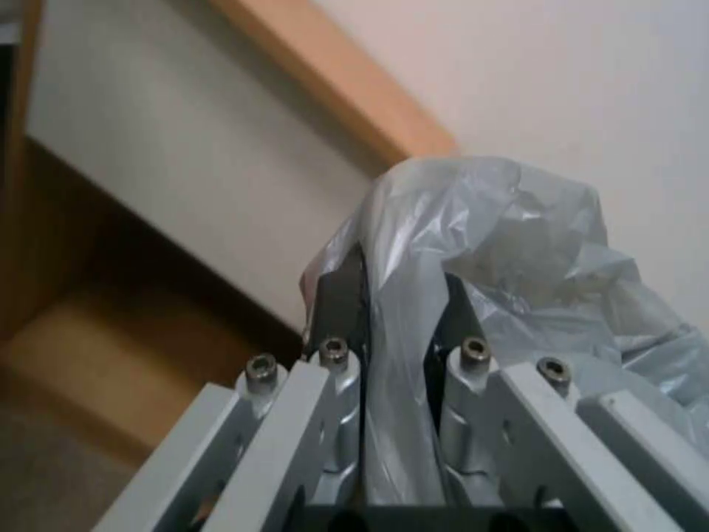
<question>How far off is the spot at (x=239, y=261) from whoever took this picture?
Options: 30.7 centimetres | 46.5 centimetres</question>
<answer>30.7 centimetres</answer>
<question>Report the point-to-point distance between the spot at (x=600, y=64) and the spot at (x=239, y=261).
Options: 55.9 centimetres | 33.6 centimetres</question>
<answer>55.9 centimetres</answer>
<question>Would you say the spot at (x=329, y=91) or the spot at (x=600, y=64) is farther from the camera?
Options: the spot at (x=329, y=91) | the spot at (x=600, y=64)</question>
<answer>the spot at (x=600, y=64)</answer>
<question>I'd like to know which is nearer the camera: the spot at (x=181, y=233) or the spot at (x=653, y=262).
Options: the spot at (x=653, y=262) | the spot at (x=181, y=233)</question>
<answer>the spot at (x=181, y=233)</answer>
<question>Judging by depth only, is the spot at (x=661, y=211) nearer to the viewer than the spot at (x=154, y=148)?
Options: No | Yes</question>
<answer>No</answer>
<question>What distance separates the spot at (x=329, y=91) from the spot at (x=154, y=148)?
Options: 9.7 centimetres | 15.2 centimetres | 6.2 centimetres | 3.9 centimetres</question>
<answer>15.2 centimetres</answer>
